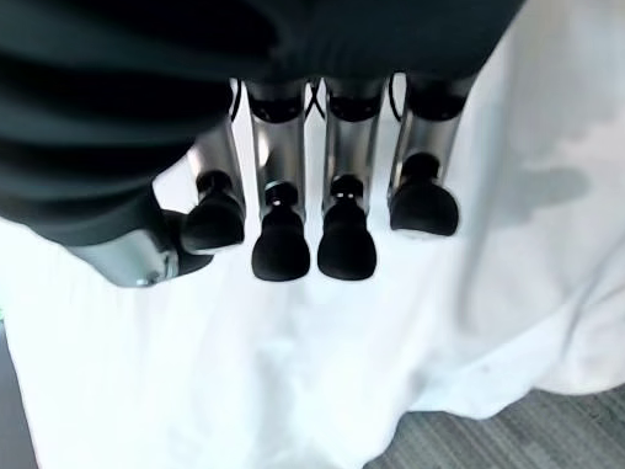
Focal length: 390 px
the surface at 299,48 or the surface at 570,3 farther away	surface at 570,3
the surface at 345,85 or the surface at 592,49 farther away	surface at 592,49
the surface at 142,140 or the surface at 203,209 farther away	surface at 203,209
the surface at 206,196 z distance from camera (cm)	12
dist the surface at 345,85 to the surface at 206,196 (cm)	5
